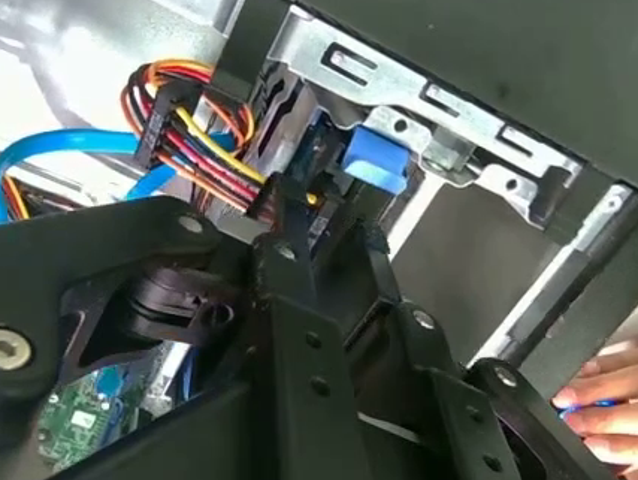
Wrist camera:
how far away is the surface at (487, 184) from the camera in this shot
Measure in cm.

16.2

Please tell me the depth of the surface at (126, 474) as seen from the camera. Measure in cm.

6.3

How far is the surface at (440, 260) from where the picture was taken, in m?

0.258

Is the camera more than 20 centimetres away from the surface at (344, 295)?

no

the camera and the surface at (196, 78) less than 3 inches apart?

no

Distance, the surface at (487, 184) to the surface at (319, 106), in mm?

49

